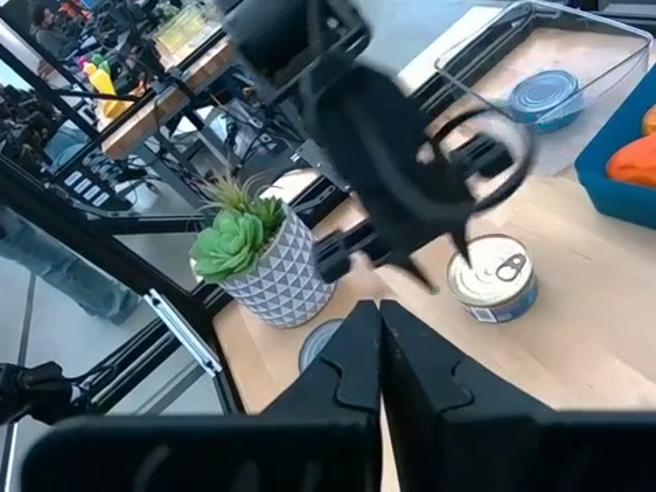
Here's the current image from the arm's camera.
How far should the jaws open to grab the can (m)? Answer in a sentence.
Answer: That'd be about 0.081 metres.
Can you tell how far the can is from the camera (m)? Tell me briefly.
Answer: 0.433 metres, roughly.
